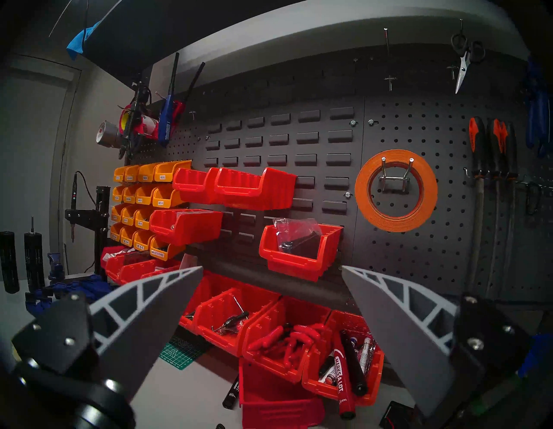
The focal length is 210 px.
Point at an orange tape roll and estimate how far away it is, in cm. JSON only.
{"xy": [396, 220], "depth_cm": 28.6}
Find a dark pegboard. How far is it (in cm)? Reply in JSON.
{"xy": [443, 245], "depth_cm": 34.2}
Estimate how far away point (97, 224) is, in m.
0.658
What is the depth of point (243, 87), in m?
0.560
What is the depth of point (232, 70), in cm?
72.5
